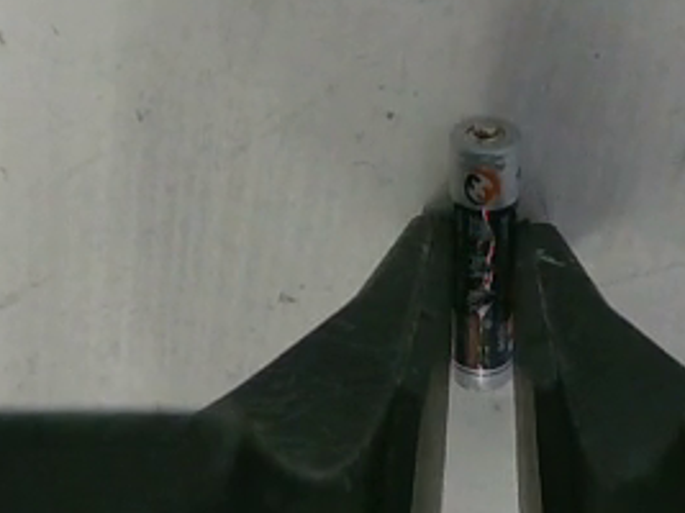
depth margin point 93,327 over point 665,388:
9 cm.
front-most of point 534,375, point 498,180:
Point 534,375.
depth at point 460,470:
18 cm.
